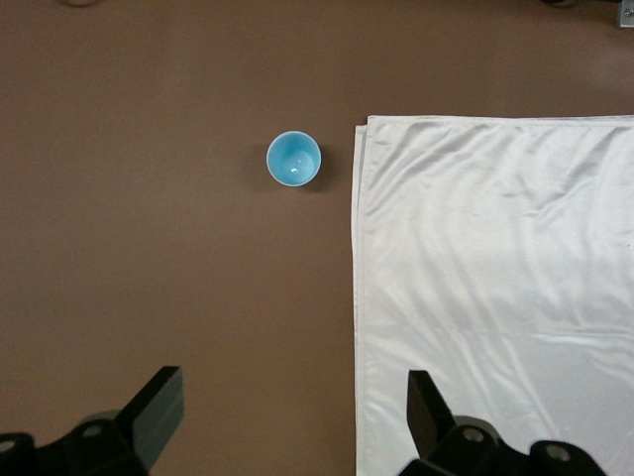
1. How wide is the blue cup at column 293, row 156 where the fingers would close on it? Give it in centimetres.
It measures about 7.9 cm.
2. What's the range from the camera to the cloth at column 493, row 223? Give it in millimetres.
Around 618 mm.
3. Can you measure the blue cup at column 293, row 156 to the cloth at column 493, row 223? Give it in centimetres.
The distance is about 33.9 cm.
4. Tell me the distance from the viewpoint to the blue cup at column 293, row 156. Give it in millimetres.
Roughly 606 mm from the viewpoint.
